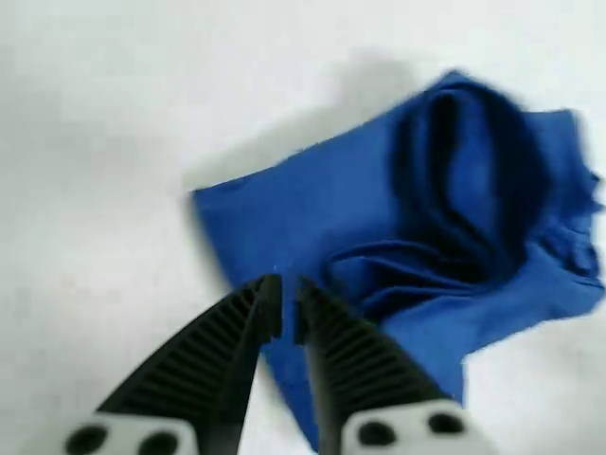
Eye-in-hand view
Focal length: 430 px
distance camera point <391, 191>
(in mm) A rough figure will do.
203 mm

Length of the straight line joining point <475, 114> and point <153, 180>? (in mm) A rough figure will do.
154 mm

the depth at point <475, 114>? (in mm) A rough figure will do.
194 mm

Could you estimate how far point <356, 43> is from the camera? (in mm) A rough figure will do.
197 mm

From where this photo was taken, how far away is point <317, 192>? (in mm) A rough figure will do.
200 mm

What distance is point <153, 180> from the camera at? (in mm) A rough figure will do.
208 mm

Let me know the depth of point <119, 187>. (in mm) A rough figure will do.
208 mm

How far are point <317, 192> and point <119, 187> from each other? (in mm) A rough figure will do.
96 mm

